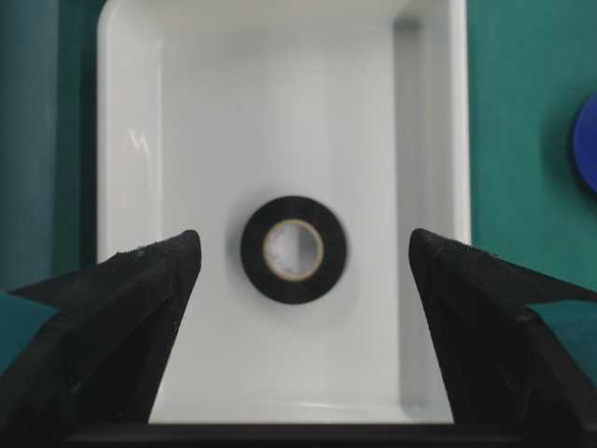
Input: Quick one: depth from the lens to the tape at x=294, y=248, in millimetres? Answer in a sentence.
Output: From the viewpoint of this photo, the tape at x=294, y=248 is 375 millimetres away.
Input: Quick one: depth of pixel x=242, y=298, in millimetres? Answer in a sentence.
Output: From the viewpoint of this photo, pixel x=242, y=298 is 382 millimetres away.
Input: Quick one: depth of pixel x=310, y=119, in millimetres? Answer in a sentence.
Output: From the viewpoint of this photo, pixel x=310, y=119 is 377 millimetres away.
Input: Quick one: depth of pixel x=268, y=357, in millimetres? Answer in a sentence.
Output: From the viewpoint of this photo, pixel x=268, y=357 is 378 millimetres away.
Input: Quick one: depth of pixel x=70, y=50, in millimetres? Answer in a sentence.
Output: From the viewpoint of this photo, pixel x=70, y=50 is 403 millimetres away.
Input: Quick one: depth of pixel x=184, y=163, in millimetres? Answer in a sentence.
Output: From the viewpoint of this photo, pixel x=184, y=163 is 391 millimetres away.
